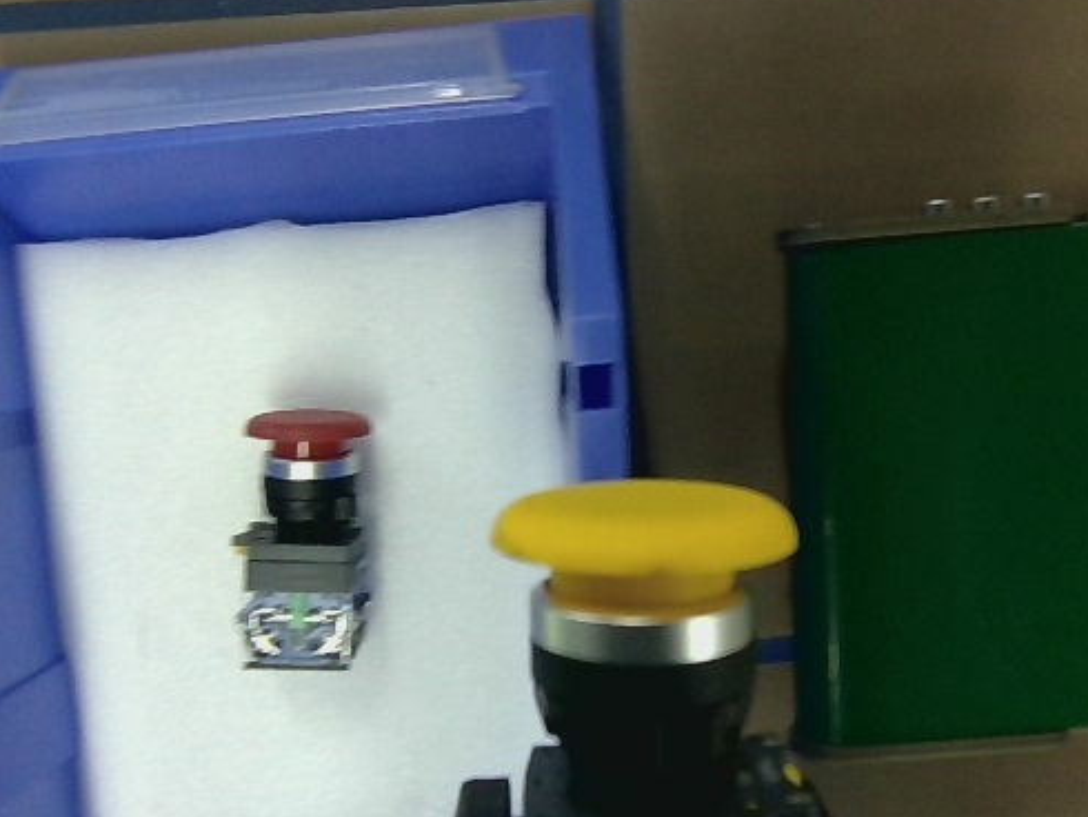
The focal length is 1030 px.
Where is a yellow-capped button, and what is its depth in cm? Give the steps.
Location: (627, 547)
Endpoints: (498, 547), (796, 547)
Size in the image = 796 - 498 = 298 px
Physical size ≈ 4.0 cm
Distance from the camera = focal length × physical size / size in the image = 1030 × 4.0 / 298 = 13.8 cm
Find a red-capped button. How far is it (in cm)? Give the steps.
Location: (303, 431)
Endpoints: (249, 434), (367, 434)
Size in the image = 367 - 249 = 118 px
Physical size ≈ 3.5 cm
Distance from the camera = focal length × physical size / size in the image = 1030 × 3.5 / 118 = 30.6 cm
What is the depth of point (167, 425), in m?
0.337
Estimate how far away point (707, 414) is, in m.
0.369
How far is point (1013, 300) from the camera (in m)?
0.298
